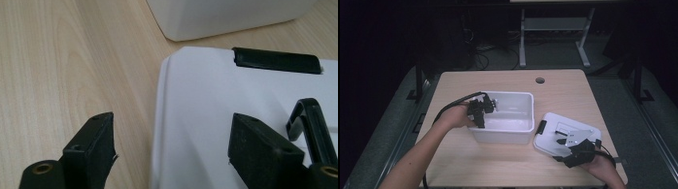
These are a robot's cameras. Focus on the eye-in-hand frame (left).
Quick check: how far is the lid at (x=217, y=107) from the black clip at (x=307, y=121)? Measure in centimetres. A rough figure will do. Approximately 6 cm.
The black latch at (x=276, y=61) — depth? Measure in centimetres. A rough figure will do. The black latch at (x=276, y=61) sits about 16 cm away.
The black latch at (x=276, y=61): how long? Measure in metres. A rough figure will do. Estimated 0.07 m.
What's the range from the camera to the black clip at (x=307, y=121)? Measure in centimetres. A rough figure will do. Approximately 9 cm.
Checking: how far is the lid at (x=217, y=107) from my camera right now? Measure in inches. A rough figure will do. Around 6 in.
